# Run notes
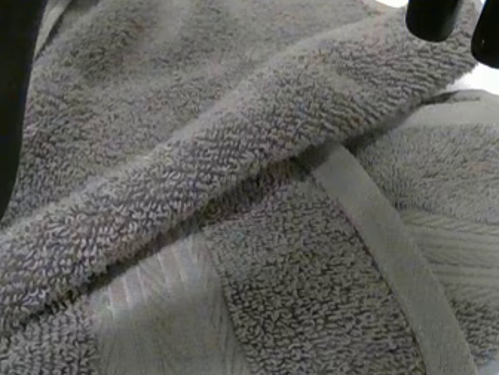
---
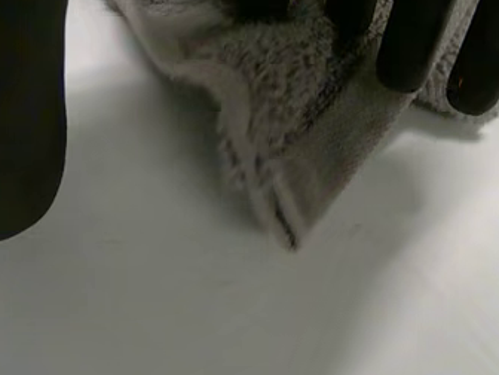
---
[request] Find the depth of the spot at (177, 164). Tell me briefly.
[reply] About 135 mm from the camera.
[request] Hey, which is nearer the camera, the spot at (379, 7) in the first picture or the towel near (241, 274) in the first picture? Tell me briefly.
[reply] I'd say the towel near (241, 274) in the first picture.
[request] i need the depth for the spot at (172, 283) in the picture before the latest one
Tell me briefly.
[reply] 181 mm, roughly.
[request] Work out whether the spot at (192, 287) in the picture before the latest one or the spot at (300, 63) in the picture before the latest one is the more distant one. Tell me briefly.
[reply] The spot at (300, 63) in the picture before the latest one, by depth.
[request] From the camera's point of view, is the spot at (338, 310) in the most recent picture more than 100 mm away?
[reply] Yes
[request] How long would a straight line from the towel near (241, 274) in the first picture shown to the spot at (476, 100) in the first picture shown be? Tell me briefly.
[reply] Straight line: 150 mm.
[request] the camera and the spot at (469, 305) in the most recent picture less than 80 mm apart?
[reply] No
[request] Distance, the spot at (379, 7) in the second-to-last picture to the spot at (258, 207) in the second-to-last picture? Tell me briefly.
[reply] Roughly 254 mm in a straight line.
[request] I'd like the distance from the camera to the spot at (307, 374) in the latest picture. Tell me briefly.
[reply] It's roughly 120 mm from the lens.
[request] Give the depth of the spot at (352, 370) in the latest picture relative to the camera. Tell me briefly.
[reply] 126 mm.
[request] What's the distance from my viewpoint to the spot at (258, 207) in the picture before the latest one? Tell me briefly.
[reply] Somewhere near 205 mm.
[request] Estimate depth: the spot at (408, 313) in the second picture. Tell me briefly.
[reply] About 143 mm from the camera.
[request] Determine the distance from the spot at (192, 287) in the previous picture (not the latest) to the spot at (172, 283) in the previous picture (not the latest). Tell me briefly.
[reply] Just about 6 mm.
